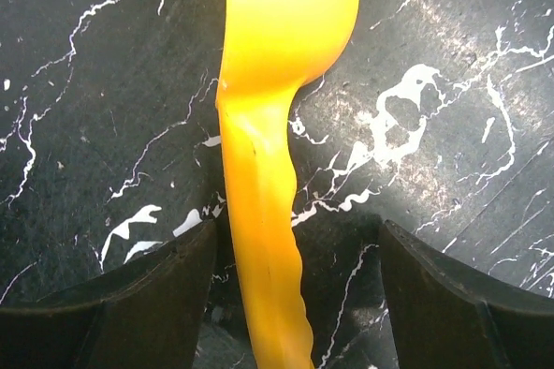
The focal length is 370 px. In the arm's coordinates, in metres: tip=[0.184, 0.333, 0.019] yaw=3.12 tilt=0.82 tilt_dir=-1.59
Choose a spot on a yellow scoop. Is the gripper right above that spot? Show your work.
Yellow scoop: pixel (292, 2)
Spot straight below the gripper: (296, 230)
Gap right in the image: about -0.001 m
Gap up in the image: about 0.073 m
Image right, in the arm's axes = (cos(yaw), sin(yaw)) = (cos(3.12), sin(3.12)) = (-1.000, 0.022)
Image up, in the arm's axes = (-sin(yaw), cos(yaw)) = (-0.022, -1.000)
Move = gap right * image right + gap up * image up = -0.001 * (-1.000, 0.022) + 0.073 * (-0.022, -1.000) = (-0.001, -0.073) m
Goal = tip + move = (0.184, 0.333) + (-0.001, -0.073) = (0.183, 0.260) m
Distance to move = sqrt((-0.001)^2 + (-0.073)^2) = 0.073 m
Lined up (within 0.02 m)? 0.073 >= 0.02, so no
